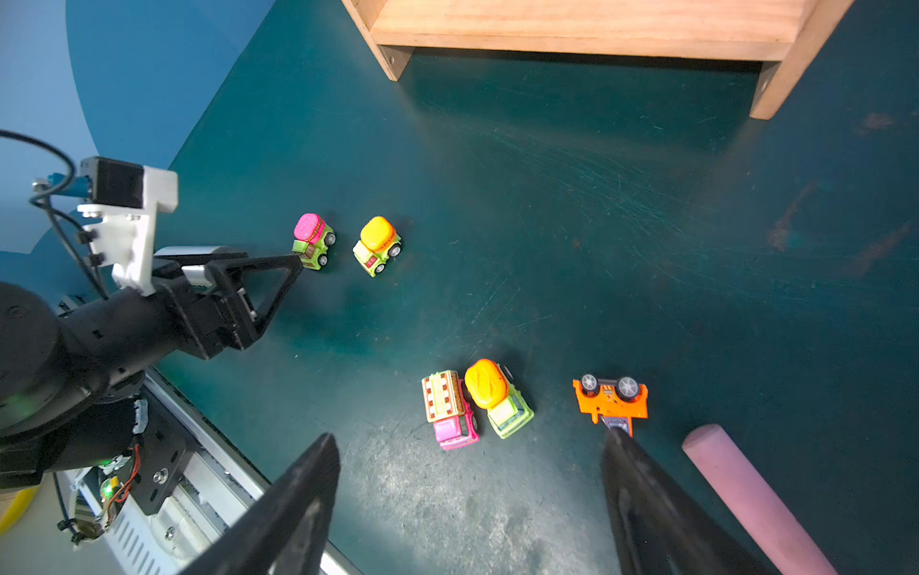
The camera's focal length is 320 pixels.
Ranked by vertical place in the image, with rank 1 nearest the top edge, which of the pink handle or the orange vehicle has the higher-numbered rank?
The pink handle
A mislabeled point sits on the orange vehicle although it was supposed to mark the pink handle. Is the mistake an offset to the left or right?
Left
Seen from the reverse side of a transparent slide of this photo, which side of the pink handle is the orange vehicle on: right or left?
Right
